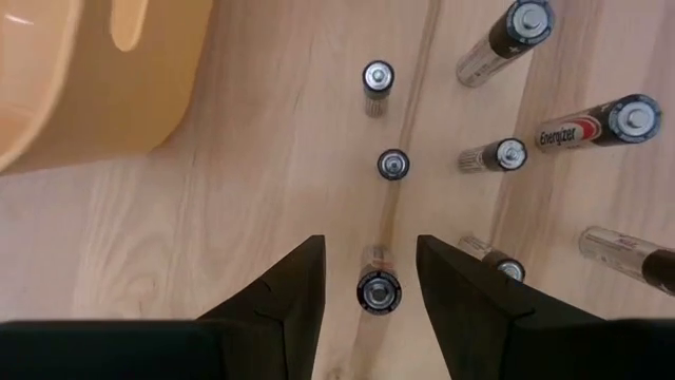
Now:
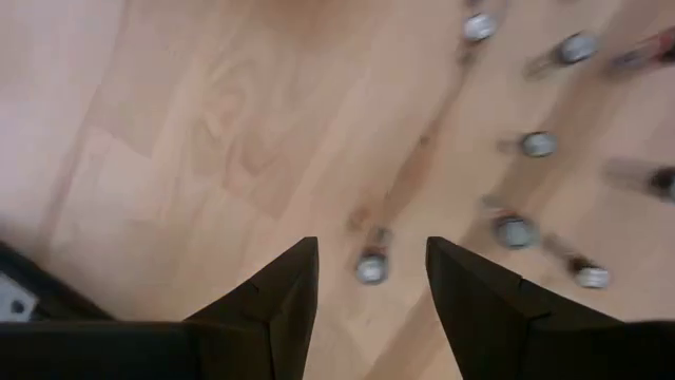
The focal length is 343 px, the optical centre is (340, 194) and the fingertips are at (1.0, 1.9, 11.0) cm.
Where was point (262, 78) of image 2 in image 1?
[171, 252]
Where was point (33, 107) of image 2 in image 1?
out of view
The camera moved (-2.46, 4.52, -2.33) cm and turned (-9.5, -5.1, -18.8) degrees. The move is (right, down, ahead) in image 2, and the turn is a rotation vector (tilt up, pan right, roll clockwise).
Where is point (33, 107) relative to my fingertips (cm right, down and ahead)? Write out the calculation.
Same point in image 1: out of view, so can't triangulate
Depth: about 22.3 cm
Right of the camera: about -20.3 cm
Down from the camera: about -5.7 cm
From the fingertips = (right, down, depth) - fingertips = (-20.3, -5.7, 22.3) - (1.0, 1.9, 11.0) = (-21.3, -7.6, 11.3) cm
Is that point where the fingertips would close? no
